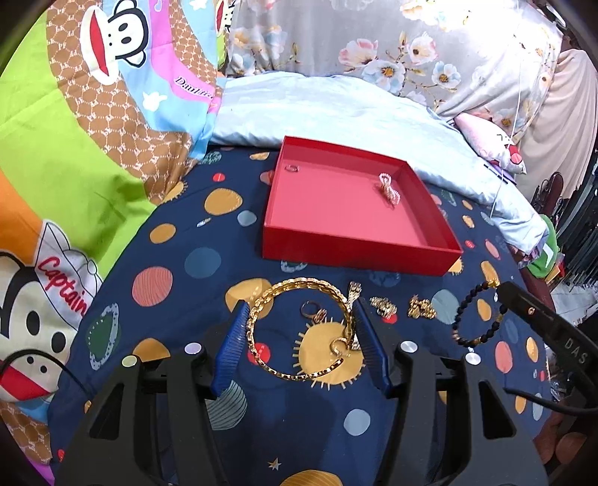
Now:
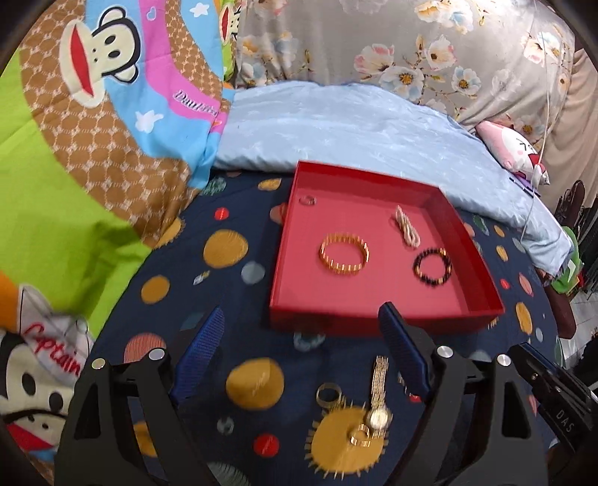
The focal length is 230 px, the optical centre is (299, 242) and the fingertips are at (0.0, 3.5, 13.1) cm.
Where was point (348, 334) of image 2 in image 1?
[326, 263]
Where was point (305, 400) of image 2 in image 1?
[292, 312]
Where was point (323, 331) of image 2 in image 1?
[305, 260]
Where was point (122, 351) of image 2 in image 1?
[131, 284]
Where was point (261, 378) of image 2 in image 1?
[254, 292]
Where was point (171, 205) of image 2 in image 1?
[175, 170]
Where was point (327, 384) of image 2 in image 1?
[310, 300]
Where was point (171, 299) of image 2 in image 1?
[177, 239]
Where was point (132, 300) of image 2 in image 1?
[141, 243]
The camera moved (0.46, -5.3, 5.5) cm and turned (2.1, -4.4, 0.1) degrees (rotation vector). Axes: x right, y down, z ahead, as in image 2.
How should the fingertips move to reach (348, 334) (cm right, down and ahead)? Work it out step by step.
Match in image 1: (326, 263)
Lens distortion: too large to triangulate
Estimated depth ≈ 19.2 cm
Right of the camera ≈ 4.4 cm
Down from the camera ≈ 8.2 cm
Offset = (right, down, depth) − fingertips = (4.4, 8.2, 19.2) − (0.0, 3.5, 13.1) = (4.4, 4.7, 6.1) cm
Would the fingertips close on that exact spot? no
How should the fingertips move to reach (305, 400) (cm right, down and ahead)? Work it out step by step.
Match in image 1: (292, 312)
Lens distortion: too large to triangulate
Estimated depth ≈ 15.5 cm
Right of the camera ≈ 0.5 cm
Down from the camera ≈ 12.7 cm
Offset = (right, down, depth) − fingertips = (0.5, 12.7, 15.5) − (0.0, 3.5, 13.1) = (0.5, 9.2, 2.4) cm
Would the fingertips close on that exact spot? no
